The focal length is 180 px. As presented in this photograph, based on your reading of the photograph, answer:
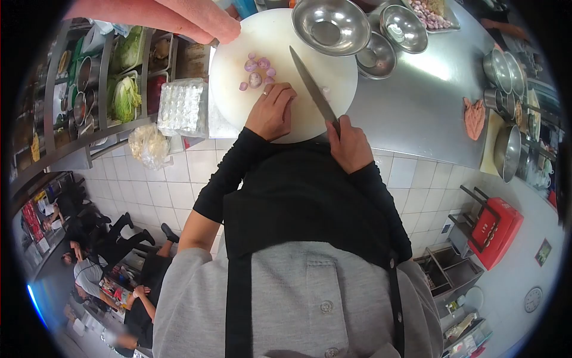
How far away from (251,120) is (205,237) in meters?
0.260

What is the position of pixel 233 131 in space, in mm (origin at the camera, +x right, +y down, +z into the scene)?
(-177, -161, 532)

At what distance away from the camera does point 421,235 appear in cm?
187.8

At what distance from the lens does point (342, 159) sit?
34.5 cm

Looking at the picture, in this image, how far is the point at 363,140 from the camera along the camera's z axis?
0.330 metres

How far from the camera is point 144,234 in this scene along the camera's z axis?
1.903 meters

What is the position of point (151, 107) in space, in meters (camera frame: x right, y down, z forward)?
(-1.012, -0.550, 0.957)

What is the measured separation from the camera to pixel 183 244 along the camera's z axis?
316mm

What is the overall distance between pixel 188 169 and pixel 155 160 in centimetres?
60.3

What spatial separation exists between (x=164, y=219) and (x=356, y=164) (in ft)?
7.091

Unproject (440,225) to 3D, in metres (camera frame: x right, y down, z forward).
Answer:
(2.047, 0.573, 1.832)

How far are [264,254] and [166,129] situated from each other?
3.562 ft

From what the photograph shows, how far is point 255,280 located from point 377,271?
0.143 m

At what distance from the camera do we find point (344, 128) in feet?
1.106

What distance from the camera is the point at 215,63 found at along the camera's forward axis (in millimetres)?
362

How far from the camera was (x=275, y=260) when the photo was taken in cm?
19.5

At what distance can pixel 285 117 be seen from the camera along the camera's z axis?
1.267ft
